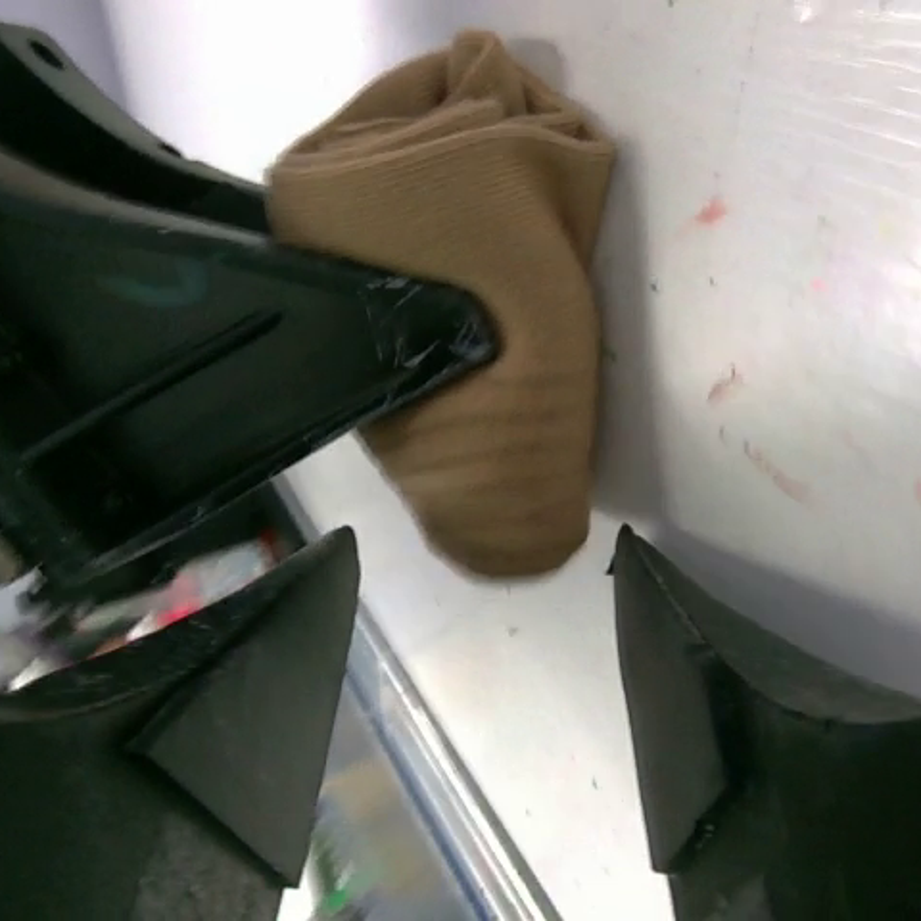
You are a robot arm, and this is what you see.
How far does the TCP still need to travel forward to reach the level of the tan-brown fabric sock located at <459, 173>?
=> 0.030 m.
